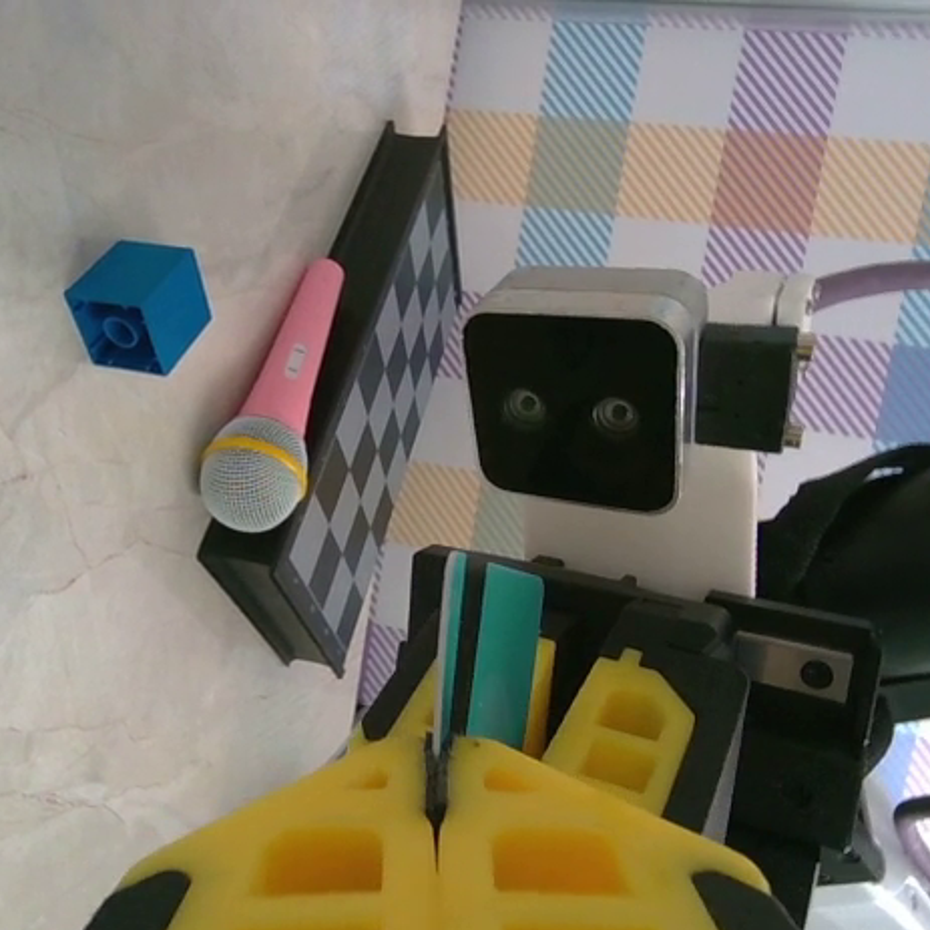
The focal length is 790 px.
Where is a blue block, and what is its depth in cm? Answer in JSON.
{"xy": [135, 306], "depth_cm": 28.0}
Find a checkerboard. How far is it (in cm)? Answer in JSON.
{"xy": [382, 362], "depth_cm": 51.6}
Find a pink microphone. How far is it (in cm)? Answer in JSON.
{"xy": [276, 404], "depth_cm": 39.6}
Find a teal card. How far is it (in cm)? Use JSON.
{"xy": [493, 643], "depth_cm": 11.5}
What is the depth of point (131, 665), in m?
0.359
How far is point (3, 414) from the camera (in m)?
0.257
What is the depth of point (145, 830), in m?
0.399
